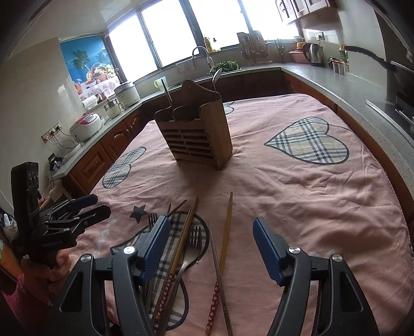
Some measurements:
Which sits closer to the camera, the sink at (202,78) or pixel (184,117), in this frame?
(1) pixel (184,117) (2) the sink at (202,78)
1
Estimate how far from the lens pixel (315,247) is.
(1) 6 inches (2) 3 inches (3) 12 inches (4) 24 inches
1
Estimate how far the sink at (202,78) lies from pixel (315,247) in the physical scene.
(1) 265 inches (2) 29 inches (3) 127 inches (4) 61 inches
4
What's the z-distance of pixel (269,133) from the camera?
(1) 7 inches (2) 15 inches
2
